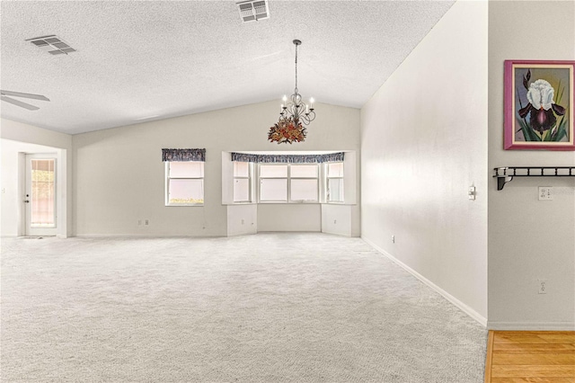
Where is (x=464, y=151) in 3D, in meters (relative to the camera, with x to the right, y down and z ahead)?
(1.68, -0.38, 3.23)

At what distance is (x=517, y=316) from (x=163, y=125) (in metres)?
8.00

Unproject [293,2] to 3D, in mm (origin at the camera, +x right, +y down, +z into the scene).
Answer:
(65, -2100, 3764)

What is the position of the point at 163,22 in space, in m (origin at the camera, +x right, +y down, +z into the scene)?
(-1.40, -1.92, 3.85)

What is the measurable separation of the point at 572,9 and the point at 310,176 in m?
6.99

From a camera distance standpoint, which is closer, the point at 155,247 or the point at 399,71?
the point at 399,71

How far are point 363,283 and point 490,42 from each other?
9.39ft

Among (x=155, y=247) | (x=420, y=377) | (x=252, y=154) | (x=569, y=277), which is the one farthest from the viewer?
(x=252, y=154)

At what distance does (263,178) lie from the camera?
31.1ft

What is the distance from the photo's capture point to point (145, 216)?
843cm

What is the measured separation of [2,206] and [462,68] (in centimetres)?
1034

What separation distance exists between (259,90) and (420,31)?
12.5 feet

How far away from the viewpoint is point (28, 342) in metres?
2.57

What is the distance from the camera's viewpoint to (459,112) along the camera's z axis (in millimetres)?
3330

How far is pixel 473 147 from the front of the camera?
10.1 feet

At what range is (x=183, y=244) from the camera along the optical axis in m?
7.15

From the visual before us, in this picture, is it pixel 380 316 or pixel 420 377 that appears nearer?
pixel 420 377

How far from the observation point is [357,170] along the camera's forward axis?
834 centimetres

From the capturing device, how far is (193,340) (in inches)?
103

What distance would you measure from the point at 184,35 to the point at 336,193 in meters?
5.82

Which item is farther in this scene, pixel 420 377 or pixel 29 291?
pixel 29 291

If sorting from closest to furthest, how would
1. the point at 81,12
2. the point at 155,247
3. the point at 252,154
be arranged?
the point at 81,12, the point at 155,247, the point at 252,154

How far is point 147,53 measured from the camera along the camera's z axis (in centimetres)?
462
